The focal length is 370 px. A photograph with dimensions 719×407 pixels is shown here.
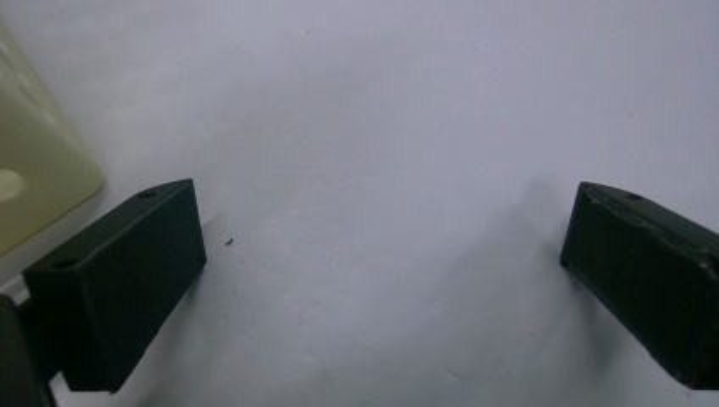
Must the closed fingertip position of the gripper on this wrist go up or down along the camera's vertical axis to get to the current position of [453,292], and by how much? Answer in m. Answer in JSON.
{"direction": "down", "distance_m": 0.021}

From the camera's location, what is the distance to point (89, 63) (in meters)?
0.120

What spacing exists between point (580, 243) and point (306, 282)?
0.064 m

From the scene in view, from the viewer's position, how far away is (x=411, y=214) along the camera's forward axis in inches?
3.99

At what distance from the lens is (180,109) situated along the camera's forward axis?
11.4 cm

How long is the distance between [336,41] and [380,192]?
0.059m

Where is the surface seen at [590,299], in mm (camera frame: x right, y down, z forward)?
(59, 24, 93)

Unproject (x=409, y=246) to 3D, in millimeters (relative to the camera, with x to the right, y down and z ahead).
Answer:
(13, 11, 98)

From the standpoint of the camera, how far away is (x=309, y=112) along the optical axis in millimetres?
114

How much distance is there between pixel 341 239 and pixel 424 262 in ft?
0.074

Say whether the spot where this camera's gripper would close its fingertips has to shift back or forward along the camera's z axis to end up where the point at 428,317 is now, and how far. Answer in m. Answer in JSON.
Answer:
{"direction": "back", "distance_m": 0.021}

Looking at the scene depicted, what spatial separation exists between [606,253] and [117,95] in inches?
5.50

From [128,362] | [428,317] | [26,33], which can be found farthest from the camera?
[26,33]

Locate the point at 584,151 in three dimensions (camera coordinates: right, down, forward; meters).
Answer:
(0.068, -0.016, 0.112)

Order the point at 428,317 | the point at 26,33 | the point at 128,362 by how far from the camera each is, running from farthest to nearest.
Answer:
the point at 26,33
the point at 428,317
the point at 128,362

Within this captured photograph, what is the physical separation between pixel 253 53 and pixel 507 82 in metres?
0.086

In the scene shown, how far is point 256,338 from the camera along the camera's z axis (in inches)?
3.45

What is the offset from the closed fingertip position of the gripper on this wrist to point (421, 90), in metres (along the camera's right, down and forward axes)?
(0.010, -0.039, 0.007)

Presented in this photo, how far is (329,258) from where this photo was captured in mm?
96

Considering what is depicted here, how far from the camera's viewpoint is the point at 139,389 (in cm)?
8.3

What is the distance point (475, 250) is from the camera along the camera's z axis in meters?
0.098

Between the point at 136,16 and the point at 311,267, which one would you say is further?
the point at 136,16

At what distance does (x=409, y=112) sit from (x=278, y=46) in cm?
5.1

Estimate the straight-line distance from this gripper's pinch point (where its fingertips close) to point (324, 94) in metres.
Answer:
0.043

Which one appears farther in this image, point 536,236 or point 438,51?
point 438,51

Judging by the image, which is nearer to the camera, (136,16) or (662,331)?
(662,331)

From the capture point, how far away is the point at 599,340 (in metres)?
0.089
